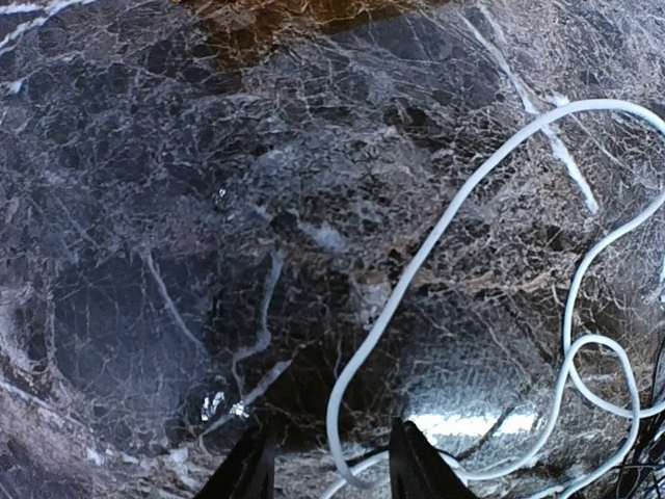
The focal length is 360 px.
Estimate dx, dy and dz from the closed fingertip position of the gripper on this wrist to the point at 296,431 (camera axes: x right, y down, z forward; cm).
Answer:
(-1.2, 0.7, 1.7)

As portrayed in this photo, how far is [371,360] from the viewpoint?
10.8cm

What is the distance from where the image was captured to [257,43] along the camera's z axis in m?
0.102

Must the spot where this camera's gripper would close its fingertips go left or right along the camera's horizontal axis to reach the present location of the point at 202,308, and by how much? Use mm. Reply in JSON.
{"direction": "left", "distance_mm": 41}

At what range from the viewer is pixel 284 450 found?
0.361ft

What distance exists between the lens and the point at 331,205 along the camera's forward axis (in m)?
0.105

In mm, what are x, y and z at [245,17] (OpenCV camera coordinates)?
(-27, -80, 102)

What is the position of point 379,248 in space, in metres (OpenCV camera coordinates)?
(0.017, -0.001, 0.106)

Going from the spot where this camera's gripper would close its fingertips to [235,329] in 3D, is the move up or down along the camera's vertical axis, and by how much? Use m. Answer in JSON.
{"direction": "up", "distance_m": 0.030}

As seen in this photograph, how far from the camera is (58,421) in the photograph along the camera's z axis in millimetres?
111

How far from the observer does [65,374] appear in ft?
0.359

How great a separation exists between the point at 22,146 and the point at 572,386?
0.239 metres

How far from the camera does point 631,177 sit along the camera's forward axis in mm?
104

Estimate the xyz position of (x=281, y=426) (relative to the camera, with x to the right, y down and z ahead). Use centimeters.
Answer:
(-1.4, 5.9, 10.9)

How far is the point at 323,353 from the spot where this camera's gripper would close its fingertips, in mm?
27

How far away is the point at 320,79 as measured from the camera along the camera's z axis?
0.338 ft

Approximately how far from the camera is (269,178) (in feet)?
0.344

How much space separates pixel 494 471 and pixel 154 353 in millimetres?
134

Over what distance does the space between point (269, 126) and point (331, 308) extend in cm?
5.9

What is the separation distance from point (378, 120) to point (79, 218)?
108 millimetres

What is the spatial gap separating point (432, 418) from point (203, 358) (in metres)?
0.080

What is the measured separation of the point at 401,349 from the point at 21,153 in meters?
0.164
